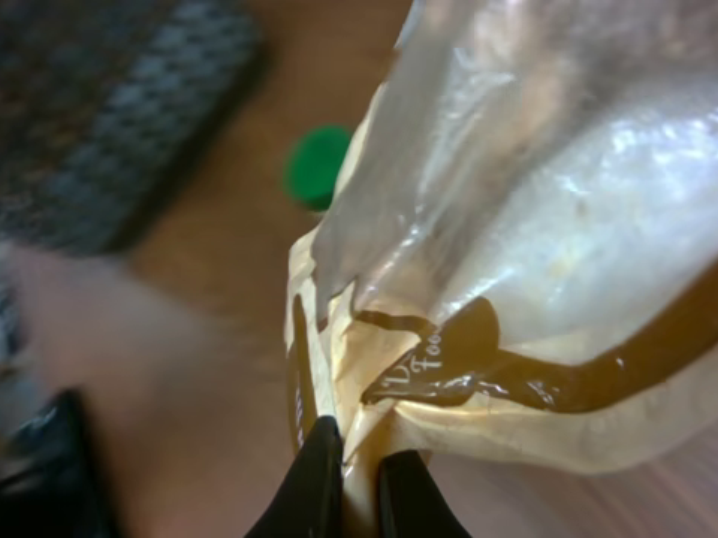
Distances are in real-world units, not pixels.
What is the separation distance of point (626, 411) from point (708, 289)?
83mm

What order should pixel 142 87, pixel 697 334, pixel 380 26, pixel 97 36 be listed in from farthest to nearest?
pixel 380 26 > pixel 142 87 > pixel 97 36 > pixel 697 334

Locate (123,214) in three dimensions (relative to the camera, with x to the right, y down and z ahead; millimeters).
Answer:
(-266, -62, 554)

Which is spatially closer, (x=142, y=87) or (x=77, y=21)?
(x=77, y=21)

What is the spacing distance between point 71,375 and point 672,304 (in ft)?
1.976

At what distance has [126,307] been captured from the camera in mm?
566

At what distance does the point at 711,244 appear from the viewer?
0.861 feet

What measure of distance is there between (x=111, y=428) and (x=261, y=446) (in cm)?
19.9

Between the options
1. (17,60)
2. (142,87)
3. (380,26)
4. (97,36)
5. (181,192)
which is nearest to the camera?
(17,60)

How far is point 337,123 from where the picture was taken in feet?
1.654

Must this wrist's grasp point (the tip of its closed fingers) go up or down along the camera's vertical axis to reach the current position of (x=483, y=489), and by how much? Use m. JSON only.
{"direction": "down", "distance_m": 0.109}

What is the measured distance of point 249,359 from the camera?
448 mm

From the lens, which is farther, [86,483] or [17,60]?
[86,483]

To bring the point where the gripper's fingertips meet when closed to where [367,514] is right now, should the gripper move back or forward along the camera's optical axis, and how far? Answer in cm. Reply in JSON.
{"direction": "back", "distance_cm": 2.3}

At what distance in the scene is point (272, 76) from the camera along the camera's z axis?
1.937 feet

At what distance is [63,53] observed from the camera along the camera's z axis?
42.9 cm

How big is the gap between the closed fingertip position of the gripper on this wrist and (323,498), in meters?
0.030

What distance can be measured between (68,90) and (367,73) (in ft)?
0.936

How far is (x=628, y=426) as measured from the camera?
10.73 inches

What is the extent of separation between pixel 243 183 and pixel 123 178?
127 millimetres

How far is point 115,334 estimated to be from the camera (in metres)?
0.557

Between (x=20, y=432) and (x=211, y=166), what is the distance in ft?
1.163

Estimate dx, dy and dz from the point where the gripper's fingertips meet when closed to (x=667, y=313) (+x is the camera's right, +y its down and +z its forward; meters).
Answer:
(0.170, -0.010, 0.169)

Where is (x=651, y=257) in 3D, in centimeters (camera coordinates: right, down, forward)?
(16.2, -0.6, 26.2)

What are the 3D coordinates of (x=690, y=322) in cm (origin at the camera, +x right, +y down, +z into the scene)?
(18.7, 3.0, 26.6)

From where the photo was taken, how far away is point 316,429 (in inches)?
3.40
